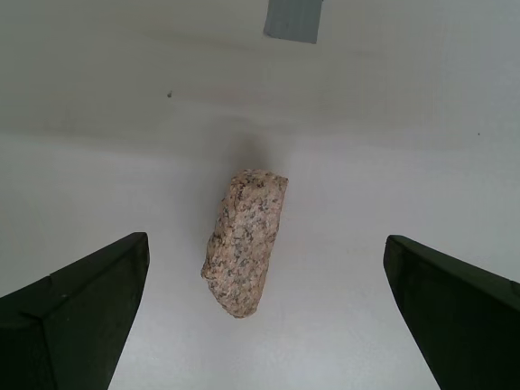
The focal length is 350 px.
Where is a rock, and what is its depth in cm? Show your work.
Position in the image: (240, 246)
Edge pixels: (224, 308), (259, 170)
Span in the image = √((259 - 224)² + (308 - 170)²) = 142 px
Real span ≈ 5.8 cm
Depth = focal length × real span / span in the image = 350 × 5.8 / 142 = 14.3 cm
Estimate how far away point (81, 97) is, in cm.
15.7
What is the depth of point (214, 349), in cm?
17.6
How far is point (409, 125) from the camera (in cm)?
17.0
